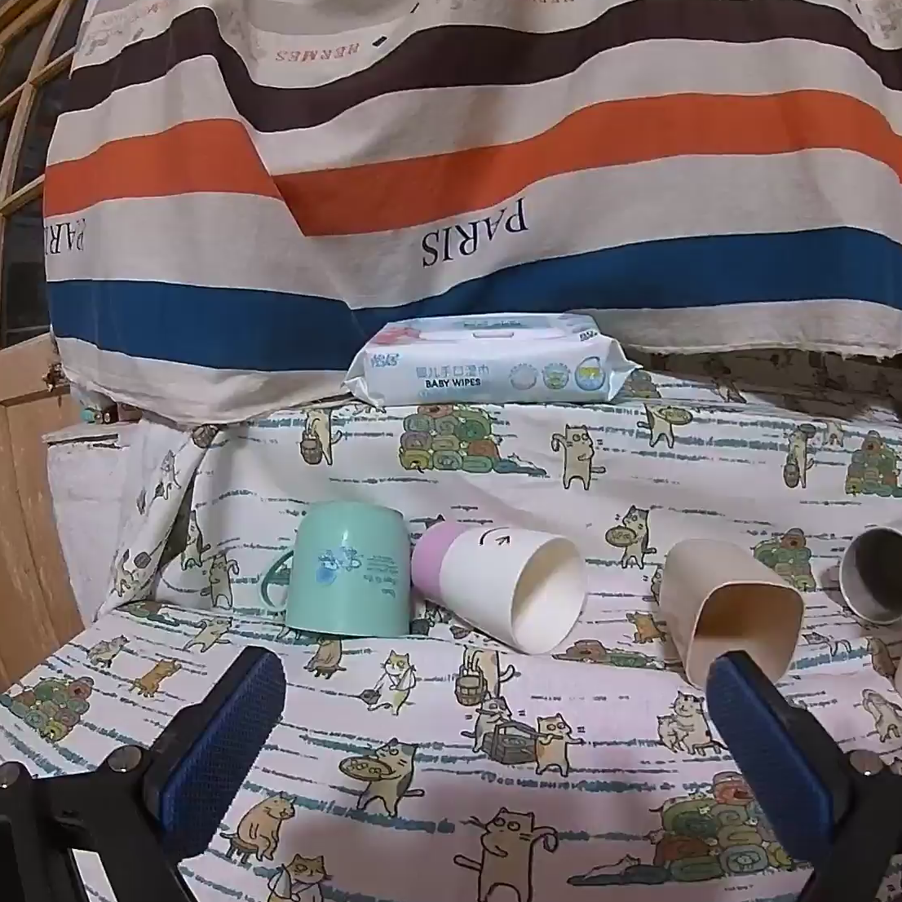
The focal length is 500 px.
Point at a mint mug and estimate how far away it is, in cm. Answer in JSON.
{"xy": [348, 573], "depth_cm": 31.6}
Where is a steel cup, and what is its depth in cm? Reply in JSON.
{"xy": [882, 573], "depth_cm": 35.0}
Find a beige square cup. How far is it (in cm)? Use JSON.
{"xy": [736, 610], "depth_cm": 29.5}
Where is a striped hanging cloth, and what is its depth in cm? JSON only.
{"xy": [536, 165], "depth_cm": 37.7}
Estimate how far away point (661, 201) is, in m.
0.358
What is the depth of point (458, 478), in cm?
38.2
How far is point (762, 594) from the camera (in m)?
0.272
